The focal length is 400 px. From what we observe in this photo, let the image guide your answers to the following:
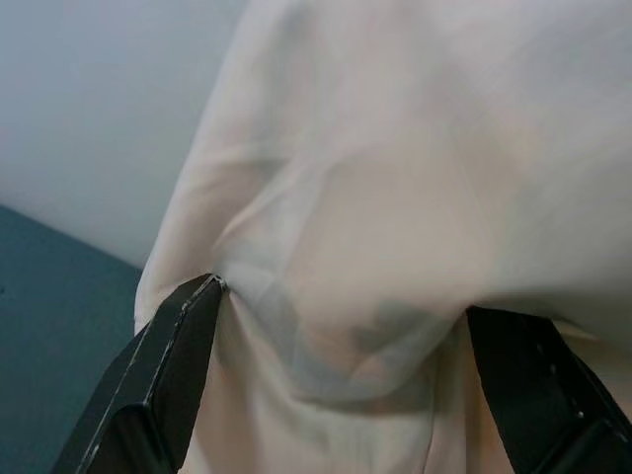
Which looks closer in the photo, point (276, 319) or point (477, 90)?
point (477, 90)

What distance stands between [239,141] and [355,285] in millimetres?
50

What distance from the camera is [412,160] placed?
0.070 meters

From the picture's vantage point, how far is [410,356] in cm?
8.1

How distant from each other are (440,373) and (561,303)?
27mm

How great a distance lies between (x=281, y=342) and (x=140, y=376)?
0.116ft

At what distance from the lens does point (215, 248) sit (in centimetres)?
10.7

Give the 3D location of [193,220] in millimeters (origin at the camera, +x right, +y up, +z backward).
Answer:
(-33, 4, -107)

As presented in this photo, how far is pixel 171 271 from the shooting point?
11.0cm

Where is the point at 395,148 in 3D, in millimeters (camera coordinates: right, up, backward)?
(14, 16, -72)

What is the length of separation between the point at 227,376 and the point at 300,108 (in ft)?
0.232

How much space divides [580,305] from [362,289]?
0.133 ft

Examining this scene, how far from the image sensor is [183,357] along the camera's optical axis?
0.080 m

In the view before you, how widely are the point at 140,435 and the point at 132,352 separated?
0.050 ft

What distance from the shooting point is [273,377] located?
0.103 m

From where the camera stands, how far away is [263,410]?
0.341ft

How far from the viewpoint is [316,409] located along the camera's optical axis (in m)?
0.100

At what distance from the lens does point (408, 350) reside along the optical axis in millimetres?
80

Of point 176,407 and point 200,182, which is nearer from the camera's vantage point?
point 176,407

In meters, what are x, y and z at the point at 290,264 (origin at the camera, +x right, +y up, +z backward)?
(-0.006, -0.006, -0.091)

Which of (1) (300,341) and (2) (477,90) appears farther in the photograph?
(1) (300,341)
